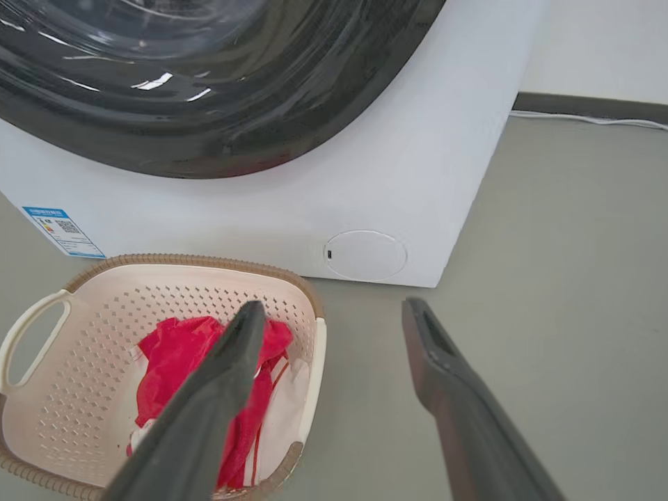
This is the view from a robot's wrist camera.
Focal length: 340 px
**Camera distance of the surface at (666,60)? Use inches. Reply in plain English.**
The estimated depth of the surface at (666,60) from the camera is 33.3 in.

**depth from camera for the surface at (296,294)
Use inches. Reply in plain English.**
The camera sees the surface at (296,294) at a depth of 15.2 in.

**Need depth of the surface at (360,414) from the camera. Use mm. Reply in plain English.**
From the viewpoint of this photo, the surface at (360,414) is 433 mm away.

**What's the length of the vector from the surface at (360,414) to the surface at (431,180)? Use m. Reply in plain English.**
The straight-line distance between the surface at (360,414) and the surface at (431,180) is 0.305 m.

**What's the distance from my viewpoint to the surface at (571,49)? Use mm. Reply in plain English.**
In camera coordinates, the surface at (571,49) has a depth of 858 mm.

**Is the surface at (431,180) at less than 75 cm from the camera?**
yes

